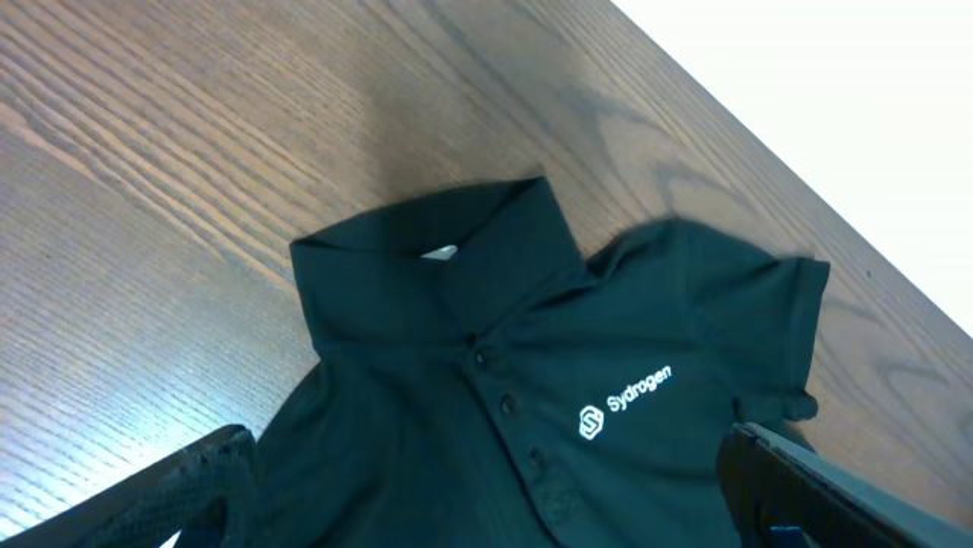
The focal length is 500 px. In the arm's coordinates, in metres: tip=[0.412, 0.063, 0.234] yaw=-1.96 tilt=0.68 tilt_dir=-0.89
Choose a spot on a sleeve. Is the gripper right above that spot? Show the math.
Sleeve: pixel (754, 291)
Where the gripper would land: (353, 370)
Offset right in the picture ≈ 0.337 m
Offset up in the picture ≈ 0.064 m
Picture right, in the arm's axes = (cos(yaw), sin(yaw)) = (cos(-1.96), sin(-1.96)) = (-0.379, -0.925)
Picture up, in the arm's axes = (-sin(yaw), cos(yaw)) = (0.925, -0.379)
Move = offset right · picture right + offset up · picture up = 0.337 · (-0.379, -0.925) + 0.064 · (0.925, -0.379) = (-0.069, -0.336) m
Goal = tip + move = (0.412, 0.063) + (-0.069, -0.336) = (0.343, -0.273) m
Distance to move = √((-0.069)² + (-0.336)²) = 0.343 m
Lined up (within 0.02 m)? 0.343 ≥ 0.02, so no
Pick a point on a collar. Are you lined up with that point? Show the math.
Collar: pixel (383, 294)
Where the gripper would land: (353, 370)
Offset right in the picture ≈ 0.016 m
Offset up in the picture ≈ 0.050 m
Picture right, in the arm's axes = (cos(yaw), sin(yaw)) = (cos(-1.96), sin(-1.96)) = (-0.379, -0.925)
Picture up, in the arm's axes = (-sin(yaw), cos(yaw)) = (0.925, -0.379)
Move = offset right · picture right + offset up · picture up = 0.016 · (-0.379, -0.925) + 0.050 · (0.925, -0.379) = (0.040, -0.034) m
Goal = tip + move = (0.412, 0.063) + (0.040, -0.034) = (0.452, 0.029) m
Distance to move = √(0.040² + (-0.034)²) = 0.052 m
Lined up (within 0.02 m)? 0.052 ≥ 0.02, so no
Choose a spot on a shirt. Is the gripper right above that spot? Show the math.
Shirt: pixel (522, 398)
Where the gripper would land: (353, 370)
Offset right in the picture ≈ 0.116 m
Offset up in the picture ≈ -0.020 m
Picture right, in the arm's axes = (cos(yaw), sin(yaw)) = (cos(-1.96), sin(-1.96)) = (-0.379, -0.925)
Picture up, in the arm's axes = (-sin(yaw), cos(yaw)) = (0.925, -0.379)
Move = offset right · picture right + offset up · picture up = 0.116 · (-0.379, -0.925) + (-0.020) · (0.925, -0.379) = (-0.062, -0.100) m
Goal = tip + move = (0.412, 0.063) + (-0.062, -0.100) = (0.350, -0.037) m
Distance to move = √((-0.062)² + (-0.100)²) = 0.118 m
Lined up (within 0.02 m)? 0.118 ≥ 0.02, so no
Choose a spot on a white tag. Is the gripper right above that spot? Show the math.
White tag: pixel (441, 253)
Where the gripper would land: (353, 370)
Offset right in the picture ≈ 0.057 m
Offset up in the picture ≈ 0.081 m
Picture right, in the arm's axes = (cos(yaw), sin(yaw)) = (cos(-1.96), sin(-1.96)) = (-0.379, -0.925)
Picture up, in the arm's axes = (-sin(yaw), cos(yaw)) = (0.925, -0.379)
Move = offset right · picture right + offset up · picture up = 0.057 · (-0.379, -0.925) + 0.081 · (0.925, -0.379) = (0.053, -0.083) m
Goal = tip + move = (0.412, 0.063) + (0.053, -0.083) = (0.465, -0.020) m
Distance to move = √(0.053² + (-0.083)²) = 0.098 m
Lined up (within 0.02 m)? 0.098 ≥ 0.02, so no
